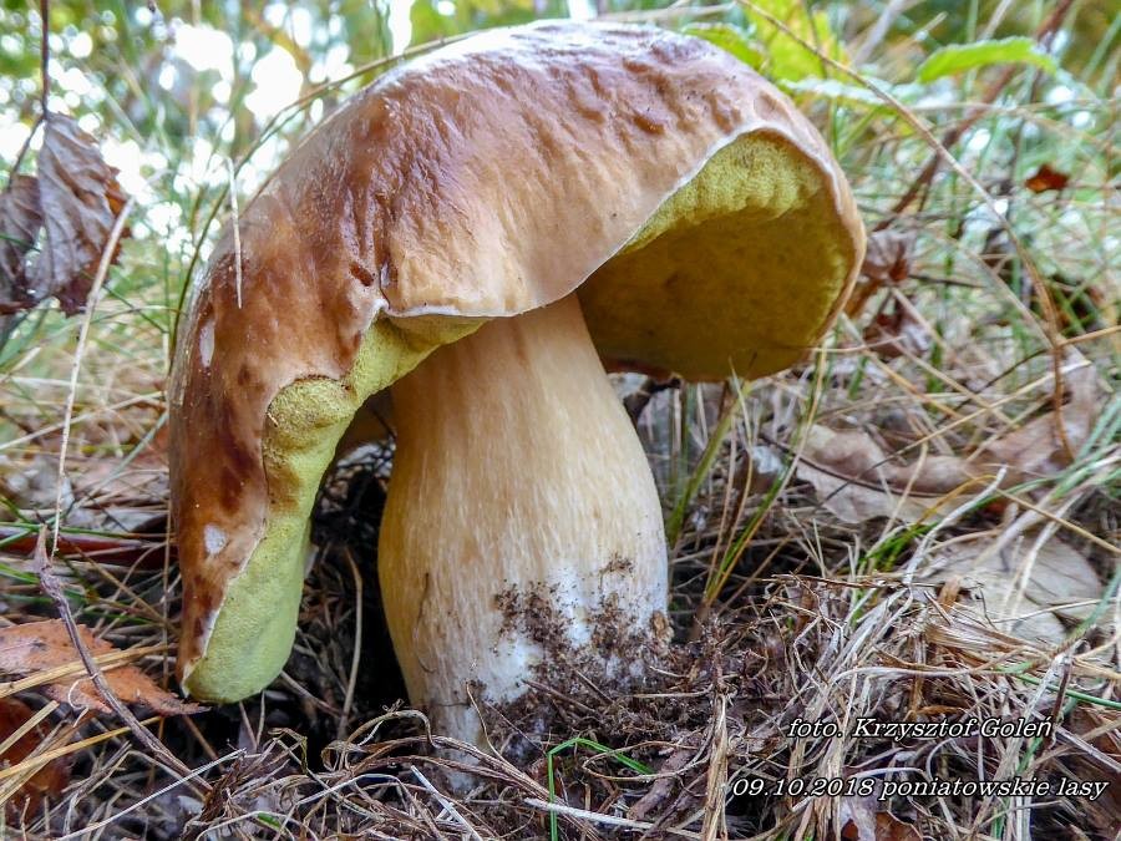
1. Give me the range from the camera to the fallen leaf located at (934, 476). Report lengths in cm. Return JSON.
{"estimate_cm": 26.0}
2. Give me the range from the camera to the mushroom stalk. Report lengths in cm. Return JSON.
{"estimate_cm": 21.4}
3. Edge to edge, how wide is the mushroom stalk in cm? Return JSON.
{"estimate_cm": 6.1}
4. How long do you think the mushroom stalk is in cm? Return JSON.
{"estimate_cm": 9.7}
